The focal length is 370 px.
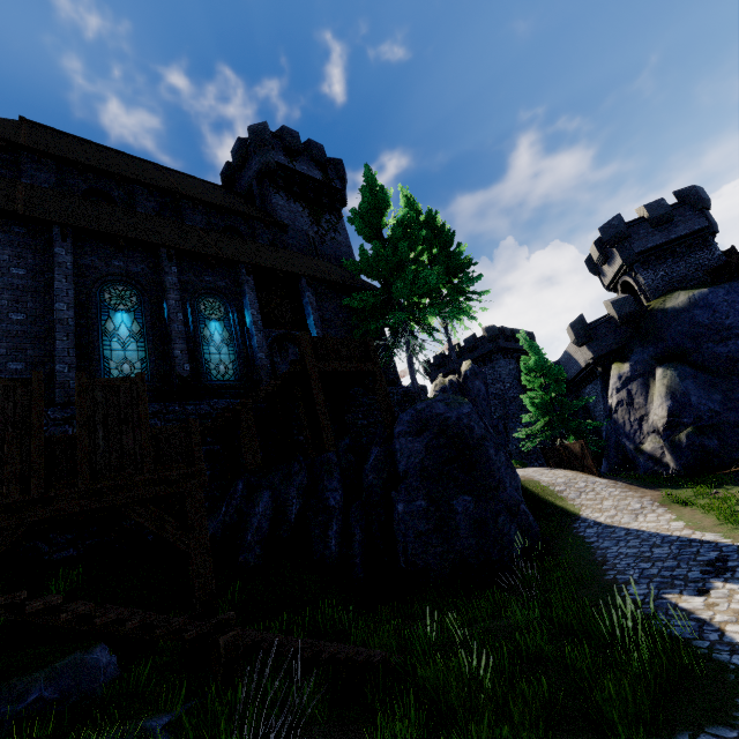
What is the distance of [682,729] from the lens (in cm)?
444

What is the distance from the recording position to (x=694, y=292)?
907 inches

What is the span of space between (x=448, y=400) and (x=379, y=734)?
9.87 metres

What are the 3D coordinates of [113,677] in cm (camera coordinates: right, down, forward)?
(-368, 443, 532)

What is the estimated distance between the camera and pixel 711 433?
745 inches

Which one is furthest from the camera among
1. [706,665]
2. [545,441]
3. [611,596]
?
[545,441]

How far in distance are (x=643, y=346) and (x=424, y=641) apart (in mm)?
24905

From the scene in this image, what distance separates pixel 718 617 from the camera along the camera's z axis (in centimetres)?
665

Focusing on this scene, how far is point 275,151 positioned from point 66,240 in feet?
57.2

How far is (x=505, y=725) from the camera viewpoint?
456 centimetres

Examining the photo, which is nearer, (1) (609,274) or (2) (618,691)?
(2) (618,691)

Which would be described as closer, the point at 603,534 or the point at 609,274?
the point at 603,534

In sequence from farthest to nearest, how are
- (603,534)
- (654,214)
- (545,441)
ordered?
(545,441) → (654,214) → (603,534)

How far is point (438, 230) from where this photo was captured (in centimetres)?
2248

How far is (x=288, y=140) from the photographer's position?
25.6 m

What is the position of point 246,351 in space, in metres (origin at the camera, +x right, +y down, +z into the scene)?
(-4.84, -0.70, 14.55)

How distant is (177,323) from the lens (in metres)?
12.7

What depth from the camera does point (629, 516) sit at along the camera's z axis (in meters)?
14.3

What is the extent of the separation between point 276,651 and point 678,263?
33.1m

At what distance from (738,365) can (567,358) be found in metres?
15.4

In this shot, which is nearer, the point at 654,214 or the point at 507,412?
the point at 654,214

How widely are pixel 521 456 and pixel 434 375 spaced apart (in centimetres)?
1477

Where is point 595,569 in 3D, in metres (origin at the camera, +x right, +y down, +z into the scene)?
(6.35, 5.64, 10.40)
